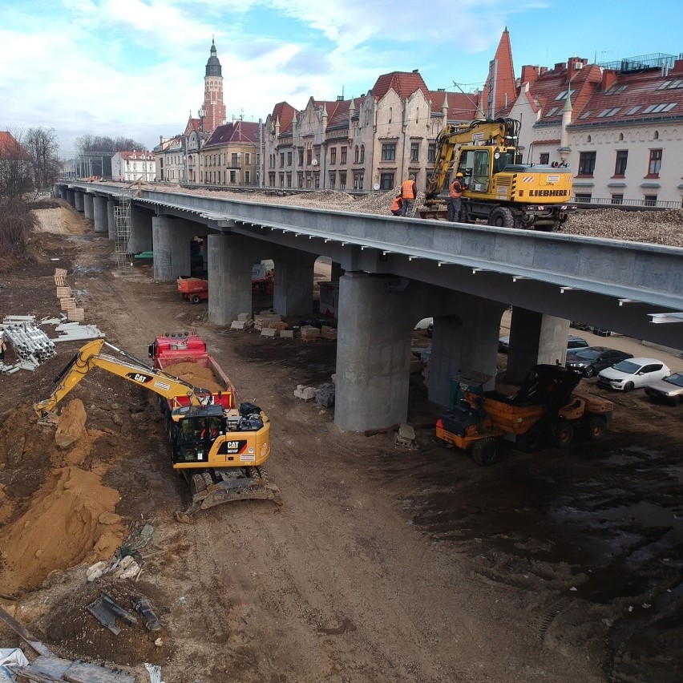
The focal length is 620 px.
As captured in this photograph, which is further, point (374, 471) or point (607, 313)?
point (374, 471)

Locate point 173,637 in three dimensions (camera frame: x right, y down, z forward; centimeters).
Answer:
(-271, 478, 1004)

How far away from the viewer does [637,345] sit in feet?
111

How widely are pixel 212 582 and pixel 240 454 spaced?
3231 mm

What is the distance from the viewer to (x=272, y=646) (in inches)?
394

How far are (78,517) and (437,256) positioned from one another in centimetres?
947

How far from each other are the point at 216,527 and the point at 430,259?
7497 mm

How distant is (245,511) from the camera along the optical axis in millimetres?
13906

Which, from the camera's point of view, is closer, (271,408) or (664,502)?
(664,502)

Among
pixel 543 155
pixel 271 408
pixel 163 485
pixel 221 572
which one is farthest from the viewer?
pixel 543 155

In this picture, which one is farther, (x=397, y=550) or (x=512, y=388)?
(x=512, y=388)

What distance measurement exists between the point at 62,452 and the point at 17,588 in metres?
4.82

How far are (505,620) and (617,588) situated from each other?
107 inches

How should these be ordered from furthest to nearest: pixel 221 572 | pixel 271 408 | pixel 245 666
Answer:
1. pixel 271 408
2. pixel 221 572
3. pixel 245 666

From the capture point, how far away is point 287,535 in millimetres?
13203

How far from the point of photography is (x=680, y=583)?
12.2 m

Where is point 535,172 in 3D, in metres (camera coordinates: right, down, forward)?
(4.67, -4.06, 14.95)

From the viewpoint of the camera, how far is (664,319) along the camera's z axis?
8.58 metres

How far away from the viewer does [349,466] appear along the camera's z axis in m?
16.9

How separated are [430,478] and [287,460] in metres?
3.88

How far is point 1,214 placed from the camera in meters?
57.9

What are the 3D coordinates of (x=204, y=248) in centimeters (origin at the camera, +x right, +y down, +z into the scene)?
(-1139, -778, 5181)

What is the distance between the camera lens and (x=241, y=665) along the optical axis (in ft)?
31.3
